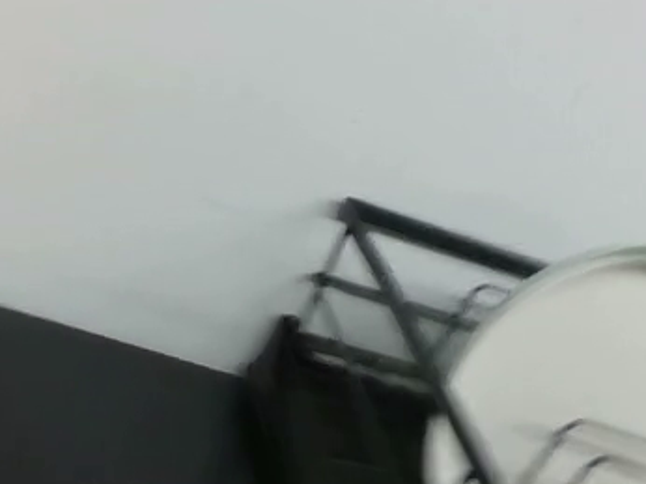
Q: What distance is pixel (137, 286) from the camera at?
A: Roughly 69.6 centimeters
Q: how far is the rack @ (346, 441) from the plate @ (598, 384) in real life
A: Roughly 15.1 centimeters
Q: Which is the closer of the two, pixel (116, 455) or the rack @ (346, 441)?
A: Pixel (116, 455)
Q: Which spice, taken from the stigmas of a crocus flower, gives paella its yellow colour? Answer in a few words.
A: Saffron
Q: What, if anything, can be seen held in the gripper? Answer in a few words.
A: Nothing that can be seen
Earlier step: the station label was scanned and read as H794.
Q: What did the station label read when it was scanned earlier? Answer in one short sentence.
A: The station label read H794.
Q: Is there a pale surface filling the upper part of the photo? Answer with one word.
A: Yes
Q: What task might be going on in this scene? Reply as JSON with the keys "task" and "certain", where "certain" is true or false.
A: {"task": "placing or removing dishes at a rack", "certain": false}
